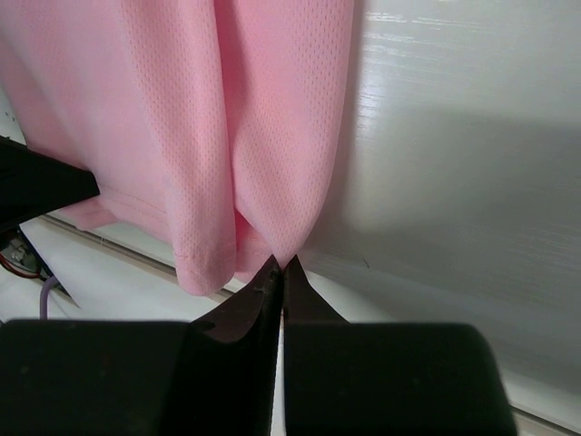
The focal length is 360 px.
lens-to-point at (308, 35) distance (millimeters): 94
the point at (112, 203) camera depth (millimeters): 192
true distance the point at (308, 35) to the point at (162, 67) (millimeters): 50
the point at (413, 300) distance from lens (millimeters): 139
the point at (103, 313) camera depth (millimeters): 326
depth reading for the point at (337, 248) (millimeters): 143
